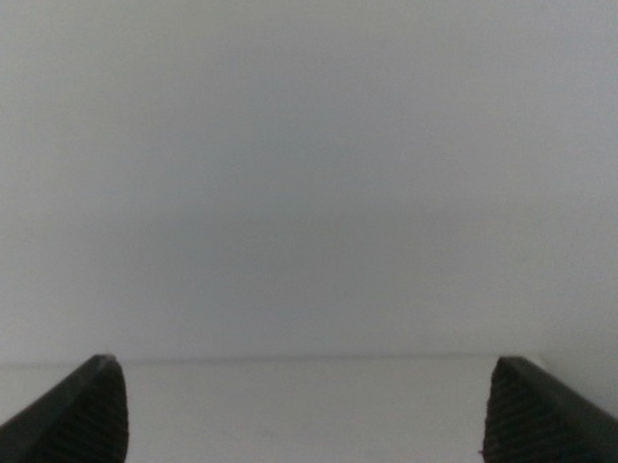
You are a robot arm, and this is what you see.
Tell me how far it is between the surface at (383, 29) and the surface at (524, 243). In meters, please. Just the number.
0.244
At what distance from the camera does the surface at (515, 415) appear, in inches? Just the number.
4.3
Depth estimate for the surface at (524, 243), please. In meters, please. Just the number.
0.608
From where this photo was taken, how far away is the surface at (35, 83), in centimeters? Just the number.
53.1
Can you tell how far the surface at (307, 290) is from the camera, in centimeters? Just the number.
62.3
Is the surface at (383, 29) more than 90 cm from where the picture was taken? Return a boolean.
false
